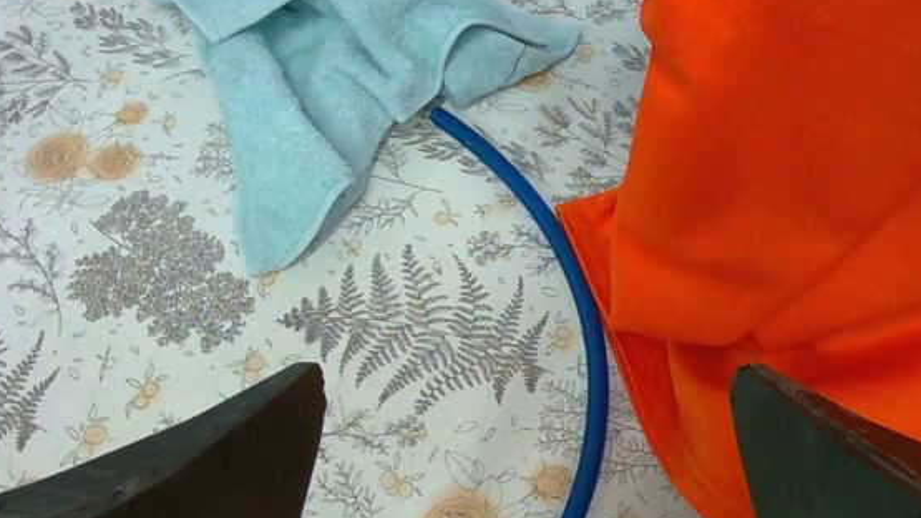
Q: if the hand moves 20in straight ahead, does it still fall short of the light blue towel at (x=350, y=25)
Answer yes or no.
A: no
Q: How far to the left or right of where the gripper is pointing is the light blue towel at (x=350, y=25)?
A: 11.3cm left
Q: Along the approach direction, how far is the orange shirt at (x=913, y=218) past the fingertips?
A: 12.8cm
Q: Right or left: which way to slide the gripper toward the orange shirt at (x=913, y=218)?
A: right
